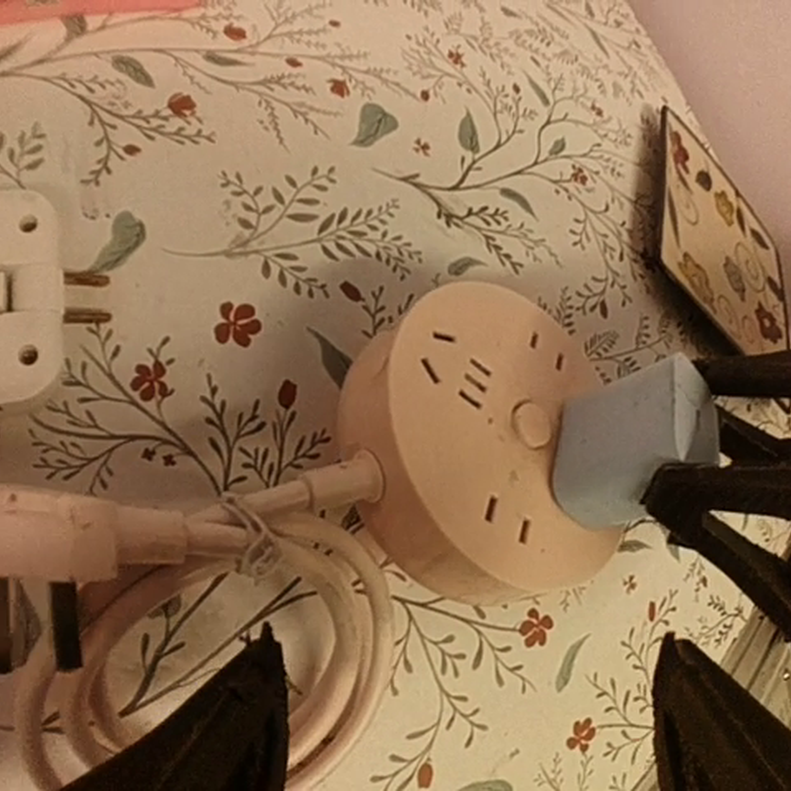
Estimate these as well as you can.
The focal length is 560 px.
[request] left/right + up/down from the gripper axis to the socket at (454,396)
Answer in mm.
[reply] left: 5 mm / up: 20 mm
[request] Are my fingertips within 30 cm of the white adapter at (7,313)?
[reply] yes
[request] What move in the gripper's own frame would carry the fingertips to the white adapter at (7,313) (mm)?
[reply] left: 126 mm / up: 55 mm / forward: 51 mm
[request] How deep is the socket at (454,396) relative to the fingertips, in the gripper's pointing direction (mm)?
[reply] about 73 mm
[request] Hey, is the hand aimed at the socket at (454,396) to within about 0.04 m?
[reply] yes
